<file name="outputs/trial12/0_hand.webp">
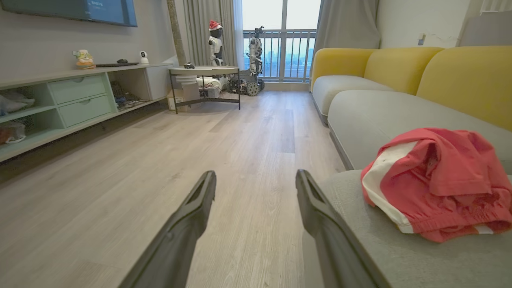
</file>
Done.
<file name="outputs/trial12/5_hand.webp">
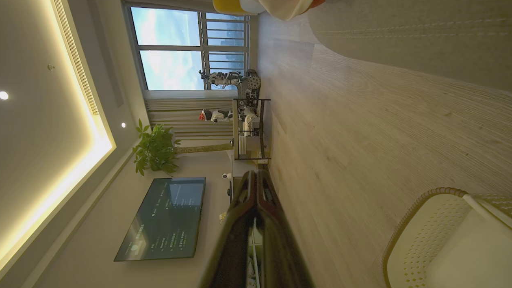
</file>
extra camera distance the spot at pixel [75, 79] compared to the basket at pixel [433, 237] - 2.39 metres
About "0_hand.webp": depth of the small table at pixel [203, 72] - 2.14 metres
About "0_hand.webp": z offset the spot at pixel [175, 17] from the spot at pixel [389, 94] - 1.31 metres
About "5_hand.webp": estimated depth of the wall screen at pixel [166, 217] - 2.47 metres
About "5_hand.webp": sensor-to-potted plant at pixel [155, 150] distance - 3.35 metres
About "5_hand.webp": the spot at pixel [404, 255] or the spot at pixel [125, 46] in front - The spot at pixel [404, 255]
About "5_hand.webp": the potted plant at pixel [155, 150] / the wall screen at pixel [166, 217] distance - 1.31 metres
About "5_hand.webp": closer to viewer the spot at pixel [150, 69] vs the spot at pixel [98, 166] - The spot at pixel [98, 166]
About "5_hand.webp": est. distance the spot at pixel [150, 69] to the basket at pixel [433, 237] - 4.41 metres
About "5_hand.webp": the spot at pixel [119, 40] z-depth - 3.27 metres
